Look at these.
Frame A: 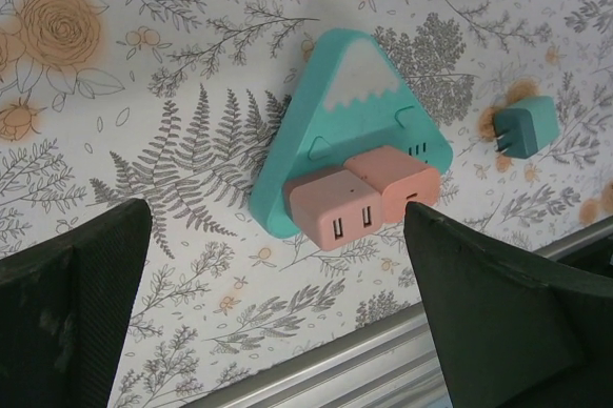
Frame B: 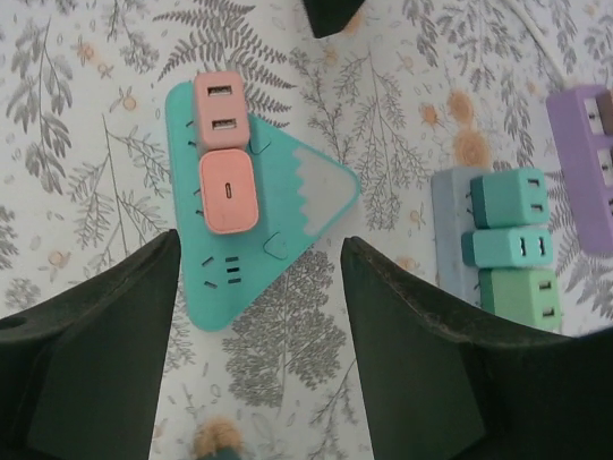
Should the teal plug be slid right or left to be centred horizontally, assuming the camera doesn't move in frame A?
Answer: left
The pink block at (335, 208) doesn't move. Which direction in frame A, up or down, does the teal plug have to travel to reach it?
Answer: down
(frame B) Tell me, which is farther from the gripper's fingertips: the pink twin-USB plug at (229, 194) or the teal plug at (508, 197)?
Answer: the teal plug
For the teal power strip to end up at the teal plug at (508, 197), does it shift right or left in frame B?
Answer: right
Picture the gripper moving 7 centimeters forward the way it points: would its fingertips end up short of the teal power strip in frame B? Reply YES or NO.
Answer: YES
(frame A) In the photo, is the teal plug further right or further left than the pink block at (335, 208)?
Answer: right
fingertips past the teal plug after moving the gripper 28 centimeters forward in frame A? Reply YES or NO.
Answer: YES
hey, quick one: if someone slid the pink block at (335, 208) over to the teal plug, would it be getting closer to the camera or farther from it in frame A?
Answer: farther
